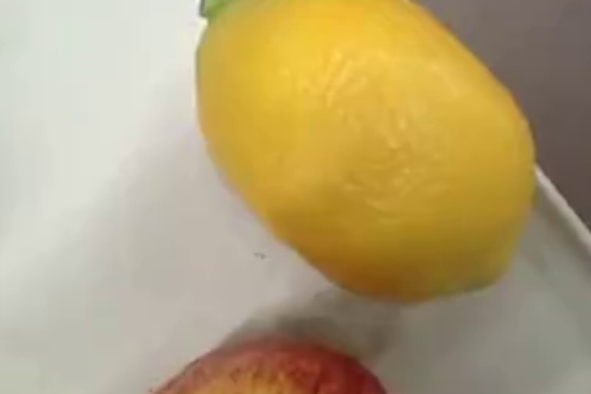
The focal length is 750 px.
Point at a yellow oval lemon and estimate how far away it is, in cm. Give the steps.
Position in the image: (367, 134)
Opposite edges: (264, 223), (452, 34)
Size in pixels = sqrt((452 - 264)^2 + (223 - 34)^2) = 267 px
Real size ≈ 5.5 cm
Depth = focal length * real size / size in pixels = 750 * 5.5 / 267 = 15.4 cm
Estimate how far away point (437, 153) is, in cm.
14.8
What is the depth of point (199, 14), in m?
0.184
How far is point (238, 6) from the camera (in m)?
0.161
